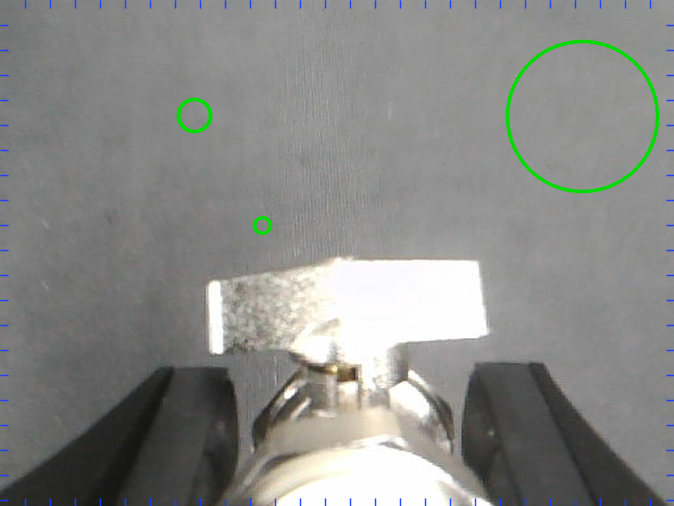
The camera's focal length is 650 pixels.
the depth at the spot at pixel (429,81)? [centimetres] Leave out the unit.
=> 48.6
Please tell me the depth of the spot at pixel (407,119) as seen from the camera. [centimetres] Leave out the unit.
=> 47.5
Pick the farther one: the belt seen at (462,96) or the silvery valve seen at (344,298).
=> belt
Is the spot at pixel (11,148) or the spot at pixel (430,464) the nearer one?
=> spot at pixel (430,464)
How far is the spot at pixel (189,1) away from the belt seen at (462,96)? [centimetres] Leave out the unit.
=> 23.3
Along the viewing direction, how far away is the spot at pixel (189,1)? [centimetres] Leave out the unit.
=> 51.8
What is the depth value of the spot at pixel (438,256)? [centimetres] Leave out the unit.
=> 43.7
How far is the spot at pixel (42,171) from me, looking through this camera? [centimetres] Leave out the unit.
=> 46.9
